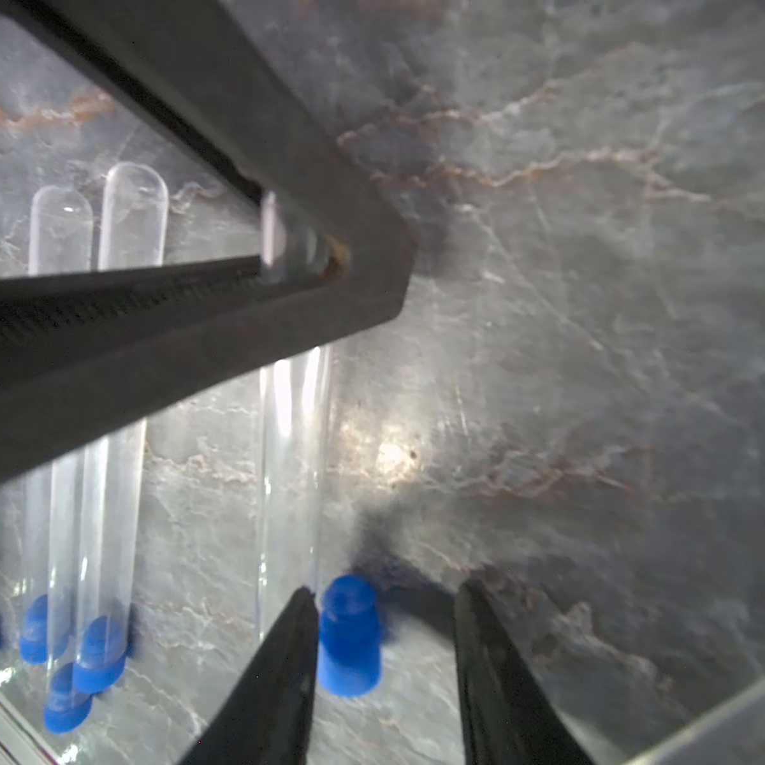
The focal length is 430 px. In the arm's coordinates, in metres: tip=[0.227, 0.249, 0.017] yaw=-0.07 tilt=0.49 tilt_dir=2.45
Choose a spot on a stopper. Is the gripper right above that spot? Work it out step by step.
Stopper: at (349, 635)
Where the gripper would land: (400, 590)
Gap right in the image ≈ -0.009 m
Gap up in the image ≈ -0.007 m
Image right, in the arm's axes = (cos(yaw), sin(yaw)) = (cos(-0.07), sin(-0.07)) = (0.998, -0.070)
Image up, in the arm's axes = (-sin(yaw), cos(yaw)) = (0.070, 0.998)
Move = gap right × image right + gap up × image up = -0.009 × (0.998, -0.070) + (-0.007) × (0.070, 0.998) = (-0.009, -0.006) m
Target = tip + move = (0.227, 0.249) + (-0.009, -0.006) = (0.218, 0.243) m
Length of the move = √((-0.009)² + (-0.006)²) = 0.011 m
Lined up (within 0.02 m)? 0.011 < 0.02, so yes
